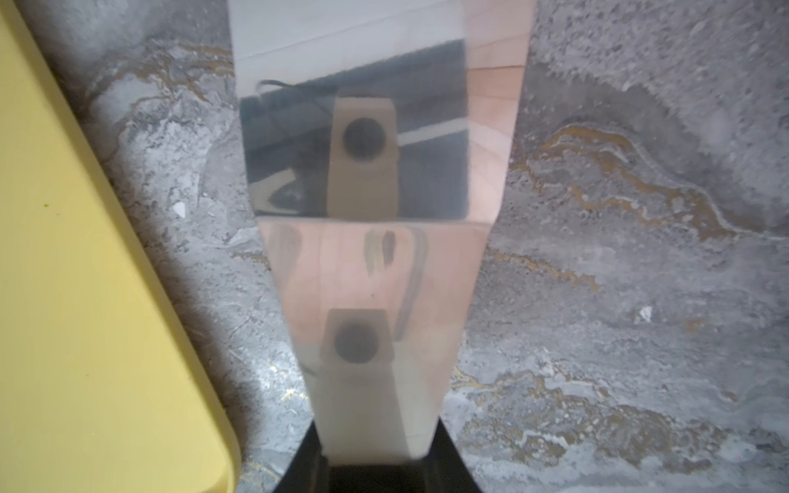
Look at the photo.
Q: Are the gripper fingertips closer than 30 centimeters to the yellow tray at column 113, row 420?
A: Yes.
